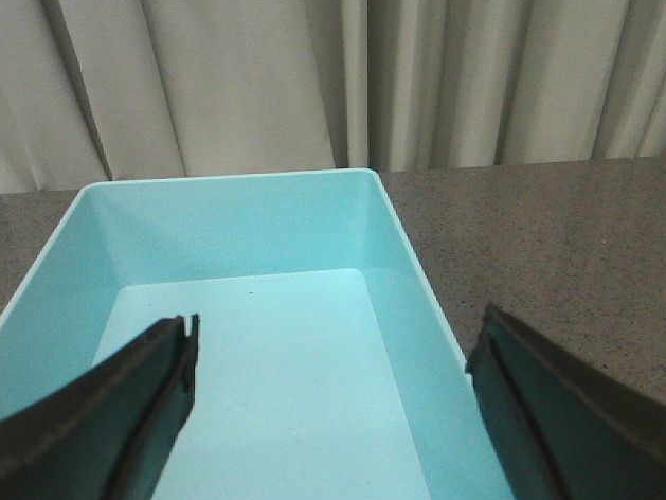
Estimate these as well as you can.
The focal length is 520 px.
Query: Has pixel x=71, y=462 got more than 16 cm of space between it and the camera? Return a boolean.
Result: false
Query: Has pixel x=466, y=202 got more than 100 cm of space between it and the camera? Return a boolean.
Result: false
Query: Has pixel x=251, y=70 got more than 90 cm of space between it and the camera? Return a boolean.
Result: false
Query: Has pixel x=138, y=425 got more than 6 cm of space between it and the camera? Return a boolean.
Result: true
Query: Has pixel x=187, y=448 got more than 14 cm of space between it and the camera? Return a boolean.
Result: true
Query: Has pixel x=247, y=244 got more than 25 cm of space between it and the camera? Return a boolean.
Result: true
